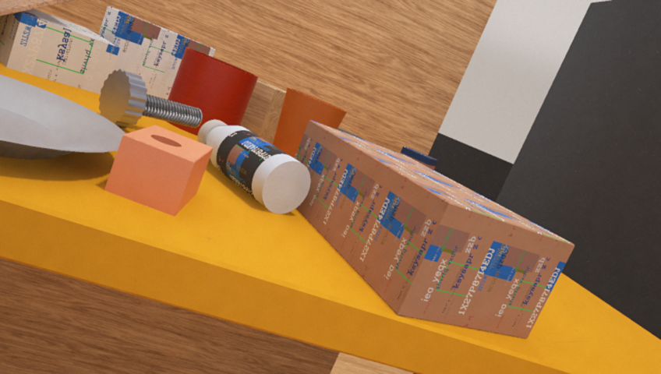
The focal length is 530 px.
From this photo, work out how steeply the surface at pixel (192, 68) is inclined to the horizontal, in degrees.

90

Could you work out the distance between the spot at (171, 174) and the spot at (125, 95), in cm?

17.7

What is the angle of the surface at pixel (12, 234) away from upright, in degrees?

0

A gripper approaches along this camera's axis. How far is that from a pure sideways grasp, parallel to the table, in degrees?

10

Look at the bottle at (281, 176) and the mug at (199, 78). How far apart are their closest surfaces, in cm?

8.9

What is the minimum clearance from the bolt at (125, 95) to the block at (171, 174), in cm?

9.9

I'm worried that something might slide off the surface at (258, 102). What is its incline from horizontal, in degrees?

90

